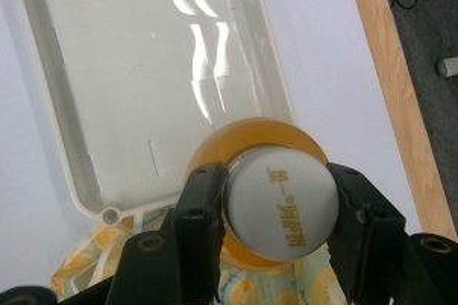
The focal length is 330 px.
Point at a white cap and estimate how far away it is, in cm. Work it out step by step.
Pixel: (282, 199)
Opposite edges: (281, 147), (281, 260)
Span in pixels = 260 - 147 = 113 px
Real span ≈ 3.1 cm
Distance from the camera = focal length × real span / span in pixels = 330 × 3.1 / 113 = 9.1 cm
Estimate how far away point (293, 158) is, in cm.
9.3
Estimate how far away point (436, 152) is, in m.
1.219
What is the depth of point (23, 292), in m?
0.059
